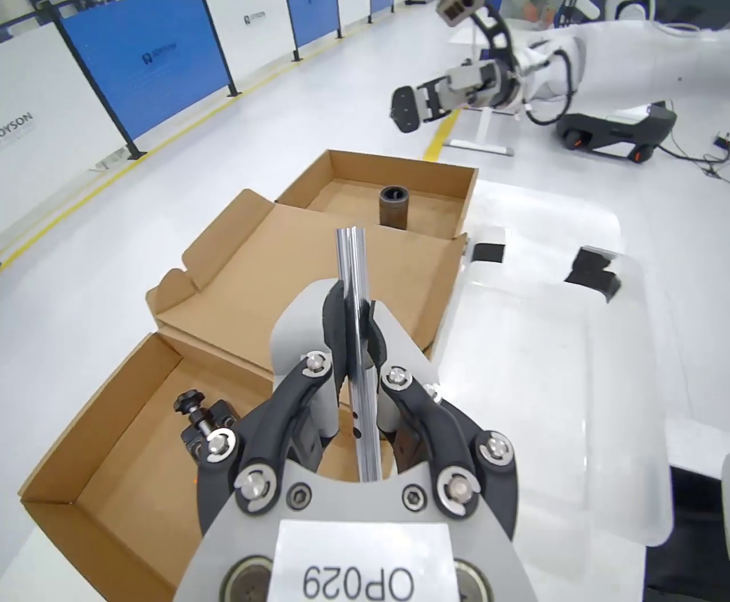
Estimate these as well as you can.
Question: Let me check the distance from the point at (x=461, y=432) to the metal rod seen at (x=353, y=257). Report lengths in centimetres. A rough figure will do. Number only.
Answer: 8

Question: Given 16 cm, is the point at (x=466, y=403) nearer the camera than that? Write 1 for yes and 0 for no.
Answer: 0

Question: Of the point at (x=71, y=487) and the metal rod seen at (x=353, y=257), which lies nearer to the camera?
Answer: metal rod seen at (x=353, y=257)

